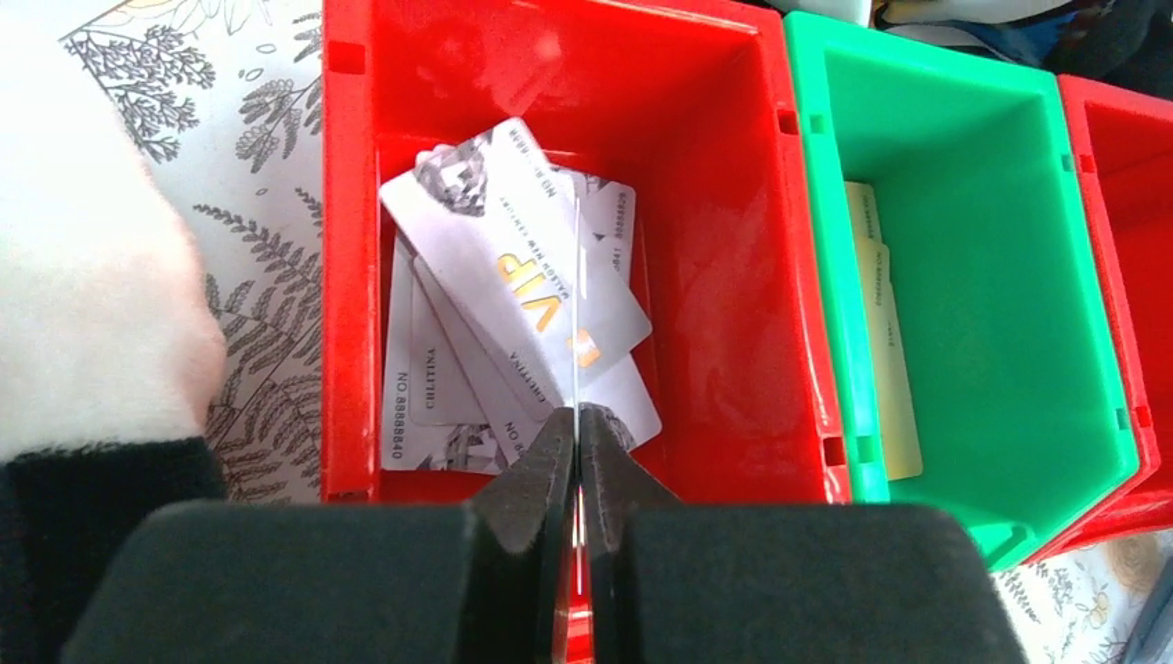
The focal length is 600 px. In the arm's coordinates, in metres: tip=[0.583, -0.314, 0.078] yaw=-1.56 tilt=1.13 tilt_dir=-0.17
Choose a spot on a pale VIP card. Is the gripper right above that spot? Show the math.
Pale VIP card: pixel (515, 428)
Spot straight below the gripper: (525, 428)
Error right in the image ≈ -0.007 m
Error up in the image ≈ -0.002 m
Image right, in the arm's axes = (cos(yaw), sin(yaw)) = (cos(-1.56), sin(-1.56)) = (0.011, -1.000)
Image up, in the arm's axes = (-sin(yaw), cos(yaw)) = (1.000, 0.011)
Move = error right × image right + error up × image up = -0.007 × (0.011, -1.000) + (-0.002) × (1.000, 0.011) = (-0.002, 0.007) m
Goal = tip + move = (0.583, -0.314) + (-0.002, 0.007) = (0.581, -0.307) m
Distance to move = √((-0.002)² + 0.007²) = 0.007 m
Lined up (within 0.02 m)? 0.007 < 0.02, so yes
